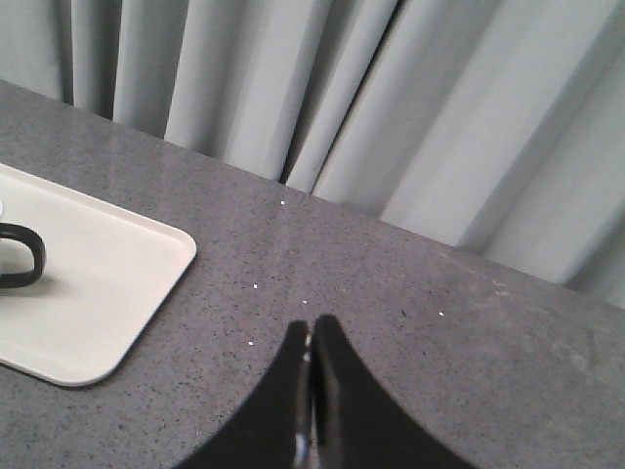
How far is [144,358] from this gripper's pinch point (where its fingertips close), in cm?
35.1

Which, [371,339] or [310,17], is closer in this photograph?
[371,339]

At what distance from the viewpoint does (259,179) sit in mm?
724

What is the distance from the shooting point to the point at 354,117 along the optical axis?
0.663 metres

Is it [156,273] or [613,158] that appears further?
[613,158]

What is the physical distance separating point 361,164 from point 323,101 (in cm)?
10.8

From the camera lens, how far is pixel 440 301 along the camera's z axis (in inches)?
24.35

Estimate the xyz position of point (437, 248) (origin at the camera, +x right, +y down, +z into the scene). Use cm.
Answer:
(19.2, 3.8, 71.9)

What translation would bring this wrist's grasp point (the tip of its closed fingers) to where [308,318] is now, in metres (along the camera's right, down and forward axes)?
(-0.004, 0.071, 0.406)

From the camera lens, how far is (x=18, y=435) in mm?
343

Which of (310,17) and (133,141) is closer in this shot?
(310,17)

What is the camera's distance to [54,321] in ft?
1.387

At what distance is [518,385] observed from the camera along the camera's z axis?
21.11 inches

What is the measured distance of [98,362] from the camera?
1.323ft

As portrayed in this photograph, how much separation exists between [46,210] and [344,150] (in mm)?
383

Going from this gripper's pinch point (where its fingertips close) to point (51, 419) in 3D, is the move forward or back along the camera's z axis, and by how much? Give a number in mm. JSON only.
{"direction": "forward", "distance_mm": 242}

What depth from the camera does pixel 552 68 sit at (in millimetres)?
586

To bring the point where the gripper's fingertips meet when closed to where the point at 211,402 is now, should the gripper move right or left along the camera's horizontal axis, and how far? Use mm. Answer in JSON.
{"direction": "left", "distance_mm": 86}

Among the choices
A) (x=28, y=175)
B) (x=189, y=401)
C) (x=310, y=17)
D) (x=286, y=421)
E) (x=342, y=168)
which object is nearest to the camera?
(x=286, y=421)

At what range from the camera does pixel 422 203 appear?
0.741 m

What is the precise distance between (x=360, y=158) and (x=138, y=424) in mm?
455

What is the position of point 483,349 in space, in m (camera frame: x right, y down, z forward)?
(0.204, 0.148, 0.567)

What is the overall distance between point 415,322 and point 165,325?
0.939ft

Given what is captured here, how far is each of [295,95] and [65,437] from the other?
480 millimetres

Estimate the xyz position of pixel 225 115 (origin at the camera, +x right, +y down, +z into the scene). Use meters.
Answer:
(-0.128, -0.163, 0.729)

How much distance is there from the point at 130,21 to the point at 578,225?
2.238ft

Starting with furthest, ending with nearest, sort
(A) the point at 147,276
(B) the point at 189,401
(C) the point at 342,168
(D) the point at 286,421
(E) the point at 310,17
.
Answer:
1. (C) the point at 342,168
2. (E) the point at 310,17
3. (A) the point at 147,276
4. (B) the point at 189,401
5. (D) the point at 286,421
